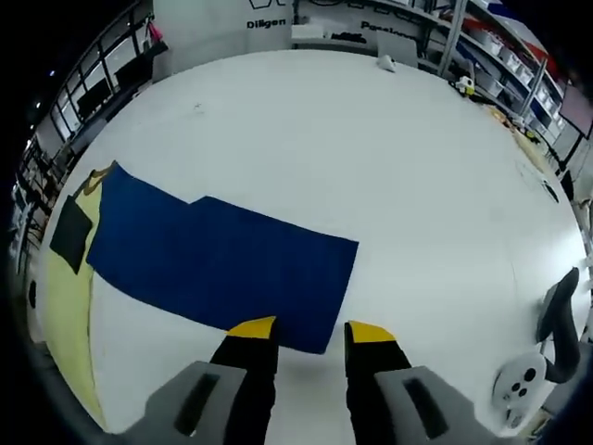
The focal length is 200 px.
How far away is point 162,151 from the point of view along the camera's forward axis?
215 mm

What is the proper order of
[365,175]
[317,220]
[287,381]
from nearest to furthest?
[287,381]
[317,220]
[365,175]

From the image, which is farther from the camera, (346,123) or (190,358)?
(346,123)

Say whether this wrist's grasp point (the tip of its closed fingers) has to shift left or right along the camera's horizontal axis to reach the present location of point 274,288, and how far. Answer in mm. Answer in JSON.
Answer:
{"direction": "left", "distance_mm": 35}

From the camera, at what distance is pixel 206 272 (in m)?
0.137

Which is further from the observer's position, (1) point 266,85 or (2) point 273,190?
(1) point 266,85

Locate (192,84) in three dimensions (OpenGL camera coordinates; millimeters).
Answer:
(-338, 432, -372)

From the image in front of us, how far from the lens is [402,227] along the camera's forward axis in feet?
0.515

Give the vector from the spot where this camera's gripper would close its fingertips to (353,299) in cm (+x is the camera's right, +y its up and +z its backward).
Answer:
(2.1, 0.8, -0.3)

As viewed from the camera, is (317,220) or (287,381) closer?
(287,381)

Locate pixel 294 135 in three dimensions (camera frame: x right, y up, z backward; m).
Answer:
(-0.016, 0.116, -0.213)

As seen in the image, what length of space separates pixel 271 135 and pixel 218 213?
0.119 metres

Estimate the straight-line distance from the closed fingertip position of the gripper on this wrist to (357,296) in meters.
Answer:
0.026

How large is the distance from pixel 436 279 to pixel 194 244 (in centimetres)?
20.9

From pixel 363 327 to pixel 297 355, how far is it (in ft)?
0.163

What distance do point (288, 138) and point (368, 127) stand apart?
0.110 m

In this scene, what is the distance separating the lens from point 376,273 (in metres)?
0.139

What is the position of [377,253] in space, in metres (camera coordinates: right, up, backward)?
(0.055, -0.017, -0.146)

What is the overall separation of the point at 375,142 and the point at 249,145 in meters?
0.152

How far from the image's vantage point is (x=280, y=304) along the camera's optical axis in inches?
5.05

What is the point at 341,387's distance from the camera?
3.97 inches

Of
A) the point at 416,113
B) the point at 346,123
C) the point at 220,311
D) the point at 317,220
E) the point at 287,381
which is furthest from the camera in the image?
the point at 416,113

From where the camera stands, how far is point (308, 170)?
186 millimetres

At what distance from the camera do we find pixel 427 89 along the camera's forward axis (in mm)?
365

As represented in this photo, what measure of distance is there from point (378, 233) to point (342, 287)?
0.056 m

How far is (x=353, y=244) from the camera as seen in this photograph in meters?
0.149

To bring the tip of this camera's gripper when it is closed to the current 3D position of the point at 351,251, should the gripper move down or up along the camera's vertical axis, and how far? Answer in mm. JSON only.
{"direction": "up", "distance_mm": 41}
